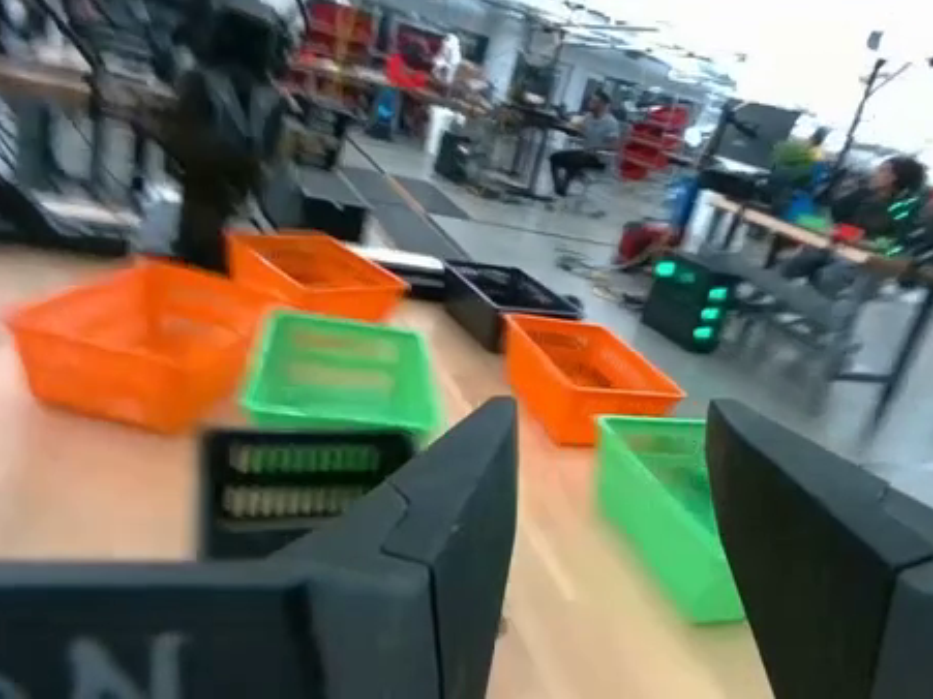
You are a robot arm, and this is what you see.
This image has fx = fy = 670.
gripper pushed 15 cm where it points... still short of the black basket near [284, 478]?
yes
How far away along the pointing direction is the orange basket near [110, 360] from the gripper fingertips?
26.0 cm
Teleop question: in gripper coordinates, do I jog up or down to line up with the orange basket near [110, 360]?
down
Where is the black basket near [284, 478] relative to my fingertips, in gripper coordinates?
14.7 cm to the left, 14.2 cm down and 20.2 cm forward
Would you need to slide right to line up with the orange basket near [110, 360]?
no
